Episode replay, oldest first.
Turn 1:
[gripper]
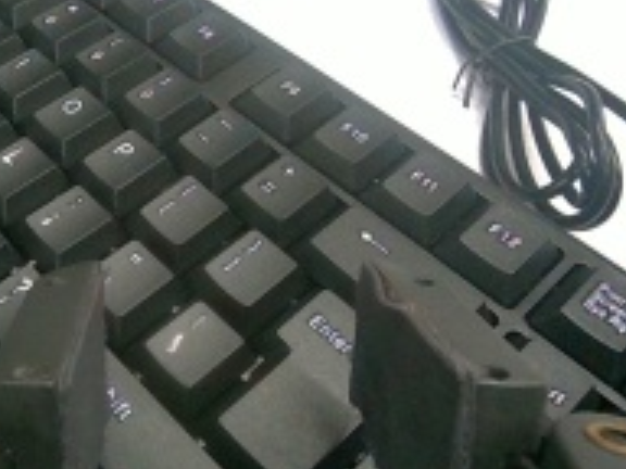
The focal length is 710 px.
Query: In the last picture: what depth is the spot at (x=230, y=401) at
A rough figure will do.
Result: Close to 121 millimetres.
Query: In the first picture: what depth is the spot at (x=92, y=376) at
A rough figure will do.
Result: The camera is 82 millimetres from the spot at (x=92, y=376).
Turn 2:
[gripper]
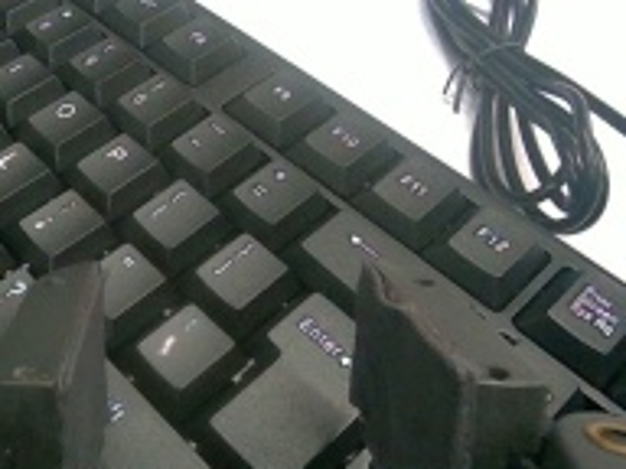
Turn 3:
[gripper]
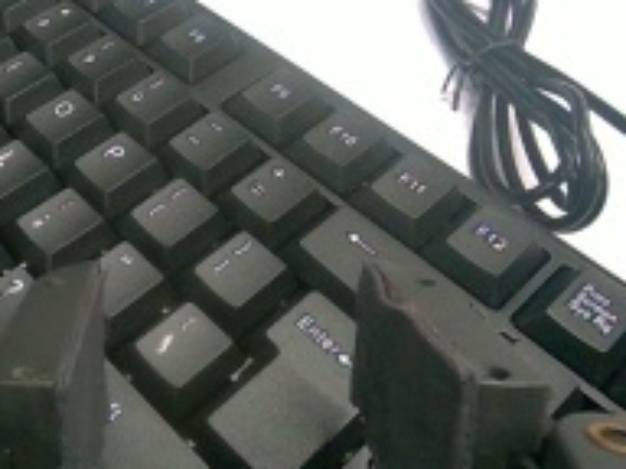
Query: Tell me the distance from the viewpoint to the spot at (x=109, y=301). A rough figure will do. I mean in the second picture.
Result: I'd say 128 millimetres.
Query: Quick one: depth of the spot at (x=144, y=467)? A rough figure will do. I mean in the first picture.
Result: I'd say 110 millimetres.
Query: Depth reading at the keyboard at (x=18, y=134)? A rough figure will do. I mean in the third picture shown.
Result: Estimated at 156 millimetres.
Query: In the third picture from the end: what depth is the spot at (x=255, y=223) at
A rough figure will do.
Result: 145 millimetres from the camera.
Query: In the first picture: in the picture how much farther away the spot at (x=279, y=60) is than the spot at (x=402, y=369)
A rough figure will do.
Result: Looks like 92 millimetres.
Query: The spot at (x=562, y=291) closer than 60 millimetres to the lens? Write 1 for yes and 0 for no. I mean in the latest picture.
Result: 0
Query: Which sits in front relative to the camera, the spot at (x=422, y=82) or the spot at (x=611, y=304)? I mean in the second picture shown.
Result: That's the spot at (x=611, y=304).
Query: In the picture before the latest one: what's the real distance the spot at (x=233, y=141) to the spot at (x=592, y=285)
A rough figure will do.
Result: About 76 millimetres, straight-line.
